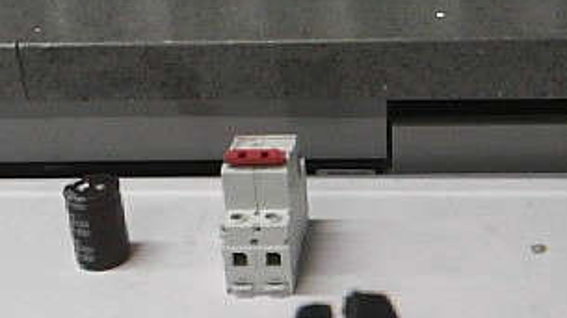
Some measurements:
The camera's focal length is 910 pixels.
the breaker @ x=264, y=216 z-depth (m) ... 0.47
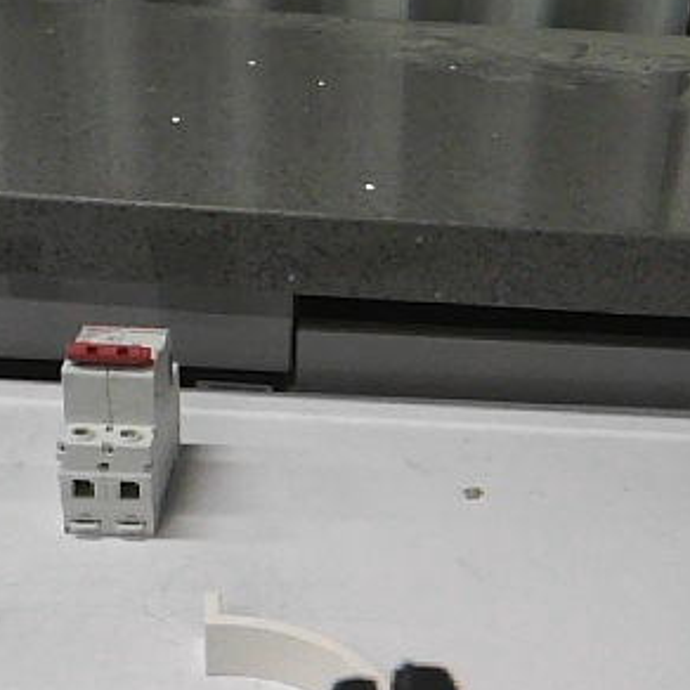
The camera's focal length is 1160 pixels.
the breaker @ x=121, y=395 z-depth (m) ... 0.45
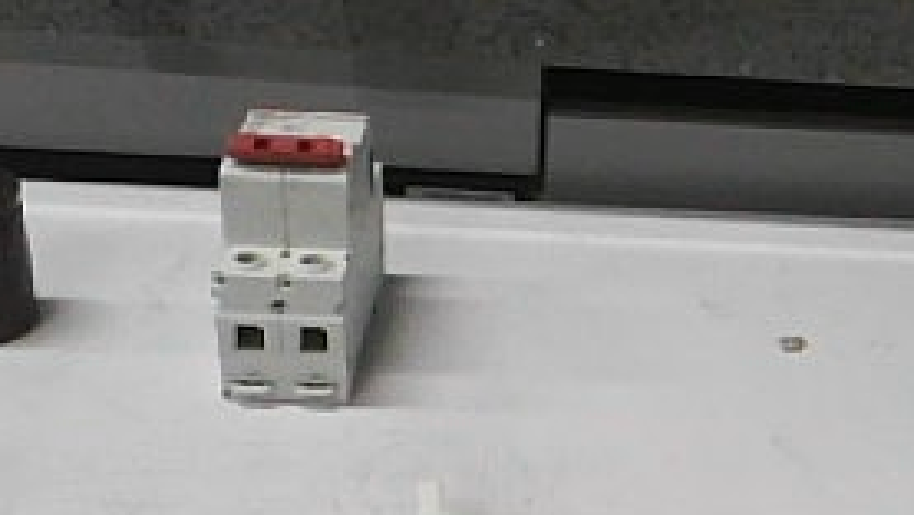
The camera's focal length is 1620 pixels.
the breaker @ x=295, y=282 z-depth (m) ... 0.45
